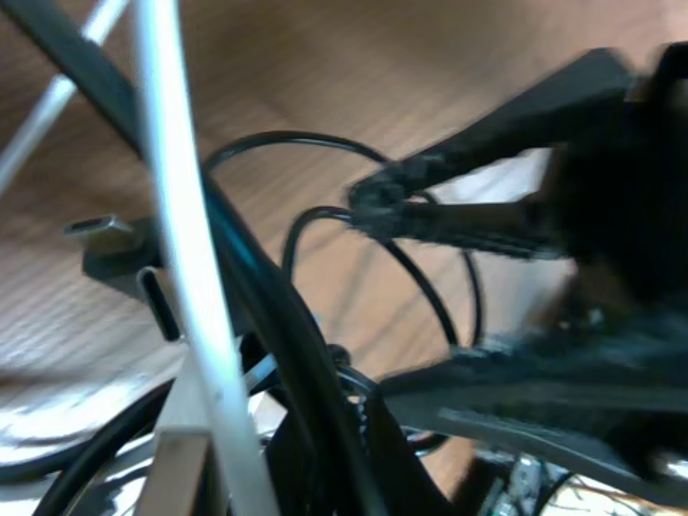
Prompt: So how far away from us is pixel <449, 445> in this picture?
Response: About 0.315m from the camera.

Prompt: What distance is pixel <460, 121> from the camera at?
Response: Approximately 0.310m.

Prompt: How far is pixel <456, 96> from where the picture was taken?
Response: I'd say 0.306m.

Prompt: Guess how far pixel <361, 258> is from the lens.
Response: About 0.251m from the camera.

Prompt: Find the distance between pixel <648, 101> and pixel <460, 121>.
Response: Best guess: 0.194m.

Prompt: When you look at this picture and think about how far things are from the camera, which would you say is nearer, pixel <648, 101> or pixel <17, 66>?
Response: It's pixel <648, 101>.

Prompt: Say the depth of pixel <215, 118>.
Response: Roughly 0.190m.

